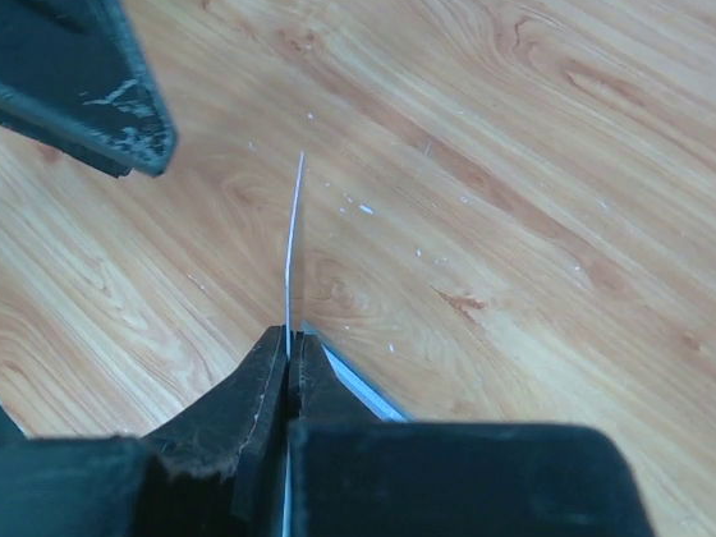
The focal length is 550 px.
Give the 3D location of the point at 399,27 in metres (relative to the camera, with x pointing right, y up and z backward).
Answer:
(0.025, 0.152, -0.351)

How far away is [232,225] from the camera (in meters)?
0.307

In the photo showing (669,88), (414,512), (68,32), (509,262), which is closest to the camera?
(414,512)

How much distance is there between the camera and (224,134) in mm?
327

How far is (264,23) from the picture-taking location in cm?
35.4

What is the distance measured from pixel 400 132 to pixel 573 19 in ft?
0.437

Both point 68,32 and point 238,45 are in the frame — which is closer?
point 68,32

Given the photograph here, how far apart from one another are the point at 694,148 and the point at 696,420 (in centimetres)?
14.9

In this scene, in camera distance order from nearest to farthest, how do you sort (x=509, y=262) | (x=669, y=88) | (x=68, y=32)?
(x=68, y=32) < (x=509, y=262) < (x=669, y=88)

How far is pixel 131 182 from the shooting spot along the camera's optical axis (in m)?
0.317

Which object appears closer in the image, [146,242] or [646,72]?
[146,242]

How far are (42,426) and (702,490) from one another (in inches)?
12.71

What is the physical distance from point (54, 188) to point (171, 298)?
4.18 inches

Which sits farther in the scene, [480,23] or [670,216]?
[480,23]

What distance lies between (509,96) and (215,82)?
0.179m

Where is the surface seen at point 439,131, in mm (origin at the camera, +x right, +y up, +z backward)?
(46, 80, -326)

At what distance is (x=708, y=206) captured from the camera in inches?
12.13

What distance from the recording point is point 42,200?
0.314m

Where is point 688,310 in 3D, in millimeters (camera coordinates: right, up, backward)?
(166, -21, -289)

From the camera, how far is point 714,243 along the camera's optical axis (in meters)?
0.301

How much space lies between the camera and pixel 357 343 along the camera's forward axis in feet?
0.933

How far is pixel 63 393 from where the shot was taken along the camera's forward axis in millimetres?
276

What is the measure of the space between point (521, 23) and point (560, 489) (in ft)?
1.210
